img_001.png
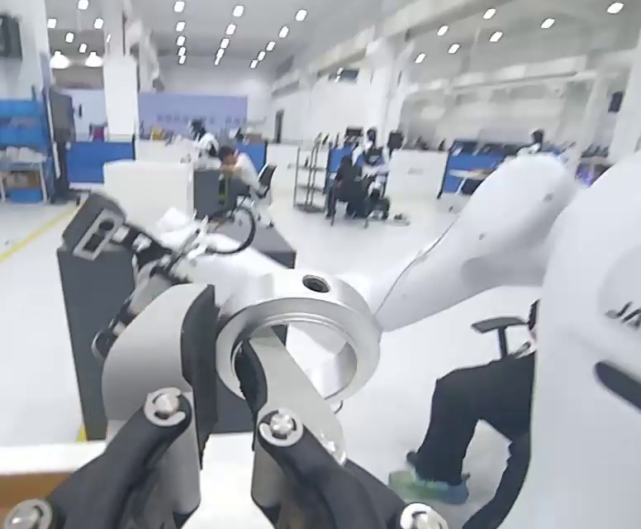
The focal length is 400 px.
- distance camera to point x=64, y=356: 2.1 metres
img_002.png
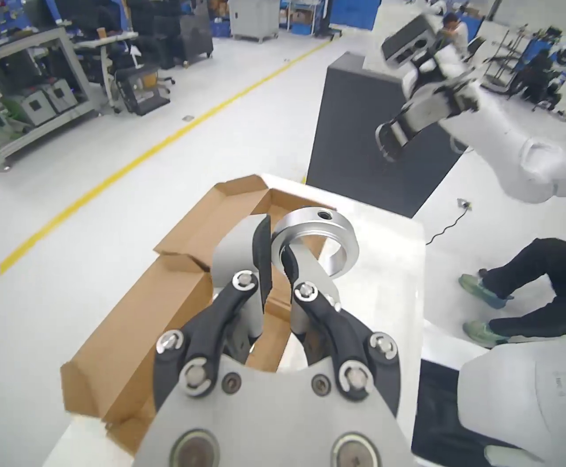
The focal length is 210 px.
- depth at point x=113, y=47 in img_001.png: 6.8 metres
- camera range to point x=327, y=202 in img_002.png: 0.7 metres
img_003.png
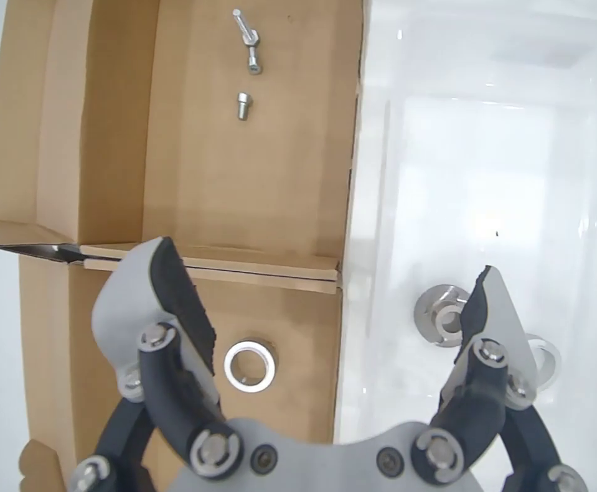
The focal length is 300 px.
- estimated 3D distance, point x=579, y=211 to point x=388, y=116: 0.2 metres
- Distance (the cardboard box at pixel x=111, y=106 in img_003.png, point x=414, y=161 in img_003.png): 0.3 metres
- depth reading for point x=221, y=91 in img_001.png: 7.7 metres
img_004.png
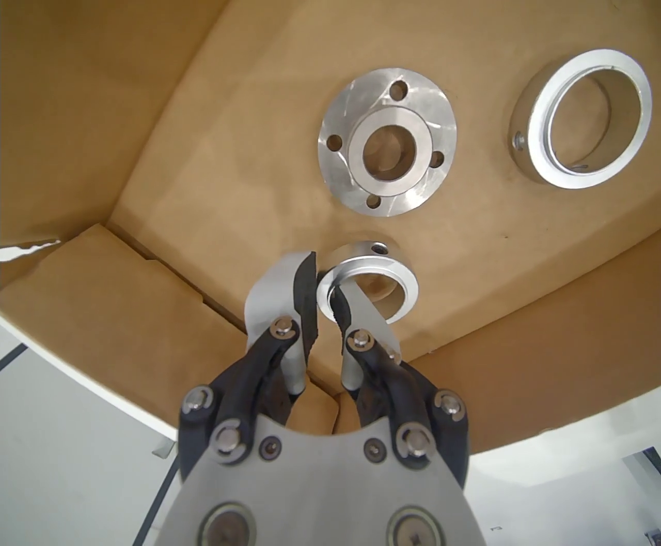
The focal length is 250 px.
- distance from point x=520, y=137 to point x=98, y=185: 0.2 metres
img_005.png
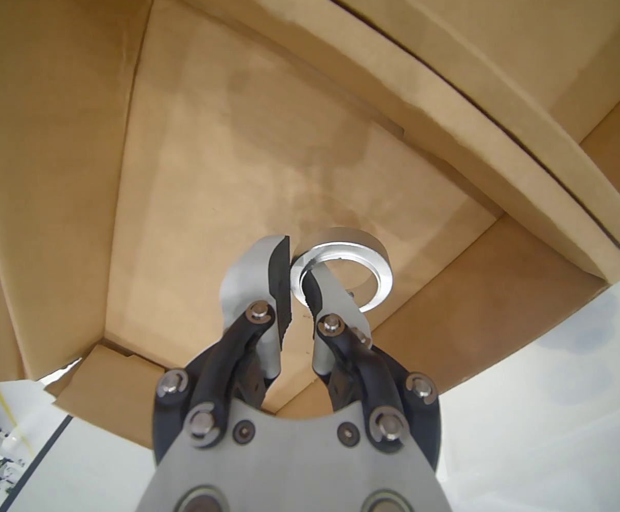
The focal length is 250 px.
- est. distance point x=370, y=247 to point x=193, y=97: 0.1 metres
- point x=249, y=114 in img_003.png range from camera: 0.3 metres
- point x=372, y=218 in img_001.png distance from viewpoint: 6.8 metres
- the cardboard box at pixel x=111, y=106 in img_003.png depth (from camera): 0.3 metres
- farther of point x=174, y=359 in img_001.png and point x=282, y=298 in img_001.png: point x=282, y=298 in img_001.png
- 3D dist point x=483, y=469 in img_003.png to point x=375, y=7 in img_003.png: 0.4 metres
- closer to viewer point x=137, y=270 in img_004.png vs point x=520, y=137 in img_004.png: point x=520, y=137 in img_004.png
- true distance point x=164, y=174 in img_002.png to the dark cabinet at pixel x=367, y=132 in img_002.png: 1.7 metres
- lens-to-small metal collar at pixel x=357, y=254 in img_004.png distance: 0.1 metres
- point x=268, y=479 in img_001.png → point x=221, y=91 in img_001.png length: 8.5 metres
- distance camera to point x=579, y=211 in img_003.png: 0.2 metres
